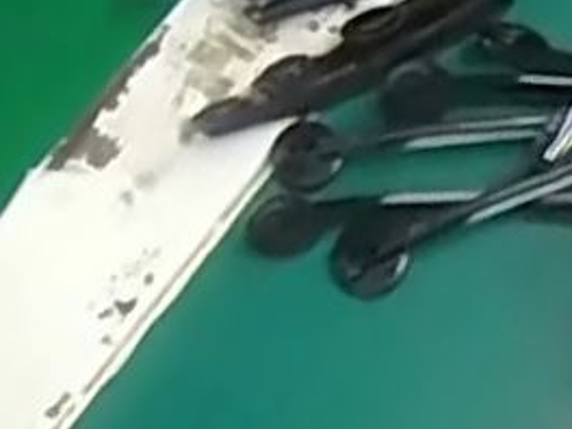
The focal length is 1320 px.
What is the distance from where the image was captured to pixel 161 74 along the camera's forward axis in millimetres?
287

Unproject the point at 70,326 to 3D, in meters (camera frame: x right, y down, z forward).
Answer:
(-0.043, 0.022, 0.264)

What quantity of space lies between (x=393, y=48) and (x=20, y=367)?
10.2 centimetres

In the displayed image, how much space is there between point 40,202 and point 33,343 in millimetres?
31

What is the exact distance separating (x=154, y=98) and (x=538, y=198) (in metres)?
0.083

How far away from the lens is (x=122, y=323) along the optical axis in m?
0.265

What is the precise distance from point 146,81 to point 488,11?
0.075 meters

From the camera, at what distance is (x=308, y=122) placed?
0.913 ft

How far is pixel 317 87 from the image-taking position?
28.1 cm

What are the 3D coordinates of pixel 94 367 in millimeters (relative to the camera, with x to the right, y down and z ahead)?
(-38, 30, 262)

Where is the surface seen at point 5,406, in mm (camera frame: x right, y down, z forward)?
(-55, 38, 258)

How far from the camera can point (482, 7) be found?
0.942 ft

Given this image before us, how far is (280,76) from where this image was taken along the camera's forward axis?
0.921ft

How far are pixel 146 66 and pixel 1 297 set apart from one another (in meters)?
0.061

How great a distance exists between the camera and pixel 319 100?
280 millimetres

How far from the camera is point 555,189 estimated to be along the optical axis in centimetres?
27.0

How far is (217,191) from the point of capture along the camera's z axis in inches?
10.86

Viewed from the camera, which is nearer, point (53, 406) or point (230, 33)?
point (53, 406)

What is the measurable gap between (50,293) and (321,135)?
2.55 inches
